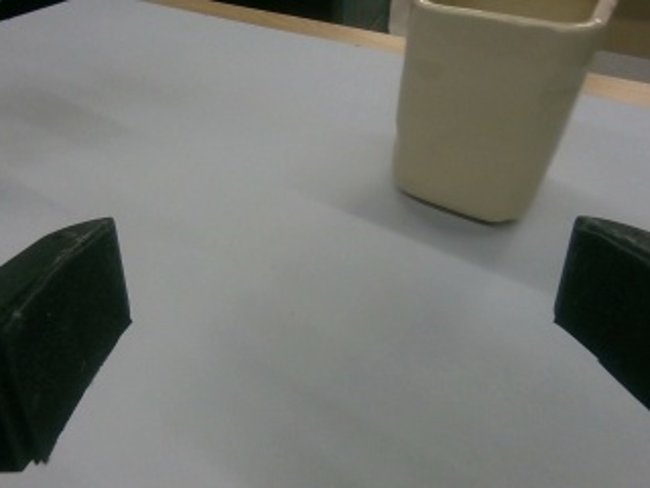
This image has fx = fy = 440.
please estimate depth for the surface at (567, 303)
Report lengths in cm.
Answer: 9 cm
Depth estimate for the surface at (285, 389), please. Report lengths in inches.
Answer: 7 in
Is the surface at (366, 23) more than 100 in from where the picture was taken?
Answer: no
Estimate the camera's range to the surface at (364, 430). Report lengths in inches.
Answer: 7 in
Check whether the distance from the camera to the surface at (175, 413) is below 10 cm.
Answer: no
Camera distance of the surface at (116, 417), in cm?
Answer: 17 cm
